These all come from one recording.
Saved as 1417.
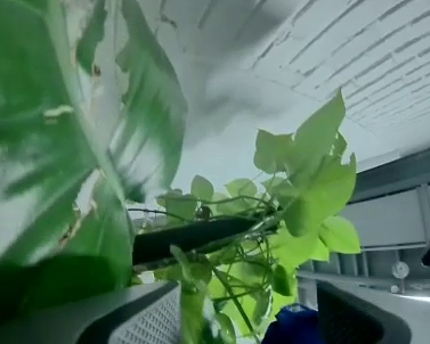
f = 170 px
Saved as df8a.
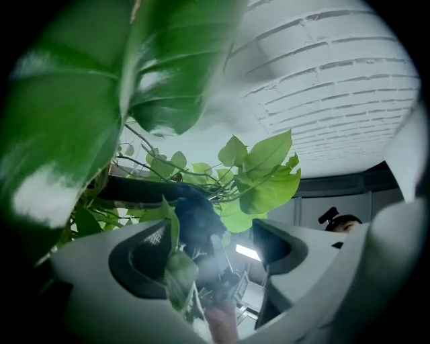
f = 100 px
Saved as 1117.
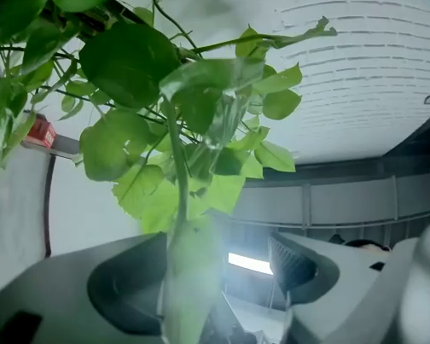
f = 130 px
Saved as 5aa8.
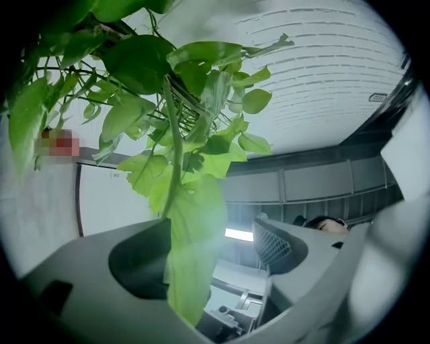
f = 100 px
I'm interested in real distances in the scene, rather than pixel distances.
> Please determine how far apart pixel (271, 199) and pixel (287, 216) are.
655 millimeters
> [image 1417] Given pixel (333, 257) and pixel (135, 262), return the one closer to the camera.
Pixel (135, 262)
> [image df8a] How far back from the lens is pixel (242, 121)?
412 millimeters
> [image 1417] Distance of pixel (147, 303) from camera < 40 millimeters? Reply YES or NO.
NO
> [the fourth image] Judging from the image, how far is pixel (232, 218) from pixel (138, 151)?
2434 millimeters
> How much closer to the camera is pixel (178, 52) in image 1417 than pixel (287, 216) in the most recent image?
1417 millimeters
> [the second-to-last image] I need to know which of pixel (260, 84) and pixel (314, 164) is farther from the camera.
Pixel (314, 164)
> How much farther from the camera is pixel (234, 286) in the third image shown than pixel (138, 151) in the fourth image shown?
568 millimeters
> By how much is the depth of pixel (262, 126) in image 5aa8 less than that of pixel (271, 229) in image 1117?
1019 millimeters
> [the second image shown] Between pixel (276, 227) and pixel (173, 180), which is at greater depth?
Pixel (173, 180)
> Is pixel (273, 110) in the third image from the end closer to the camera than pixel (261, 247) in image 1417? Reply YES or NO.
YES
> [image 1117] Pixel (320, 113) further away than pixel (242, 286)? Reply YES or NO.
NO
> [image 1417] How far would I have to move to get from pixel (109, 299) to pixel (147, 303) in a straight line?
20 millimeters
